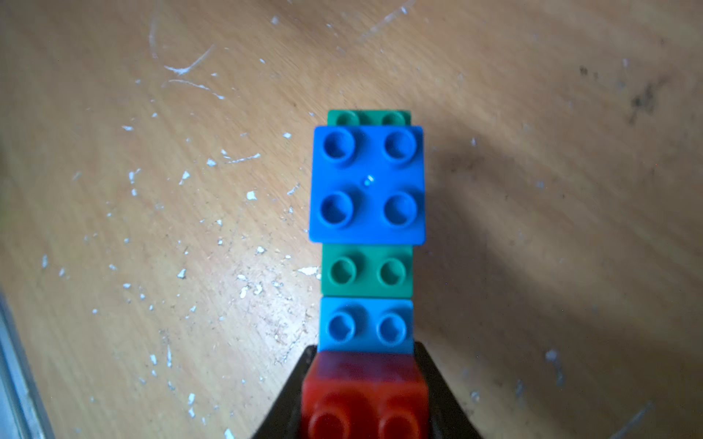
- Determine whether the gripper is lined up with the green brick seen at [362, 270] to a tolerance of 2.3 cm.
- nope
